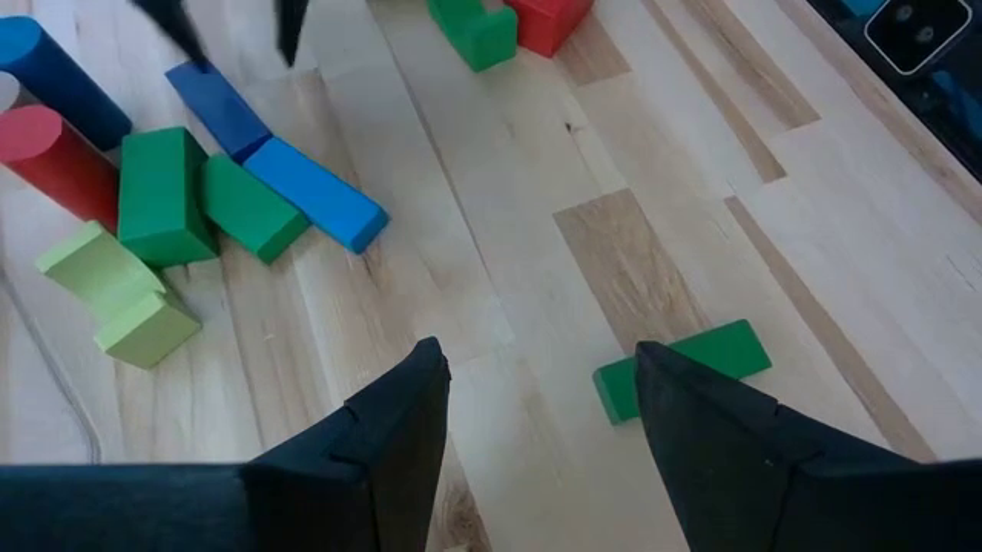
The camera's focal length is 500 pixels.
Operator: Suppose the frame gets spun around a half turn. Would the blue bar at pixel 36,60 then be to the left or right of the green block at pixel 253,215?
Robot: right
Operator: Which arrow key, left or right, moves a cursor on this image from the green block at pixel 253,215 toward the blue bar at pixel 36,60?
Robot: left
Operator: If paint floods the photo upward from the bottom, does the green block at pixel 253,215 stay clear of it longer than the blue bar at pixel 36,60?
Robot: no
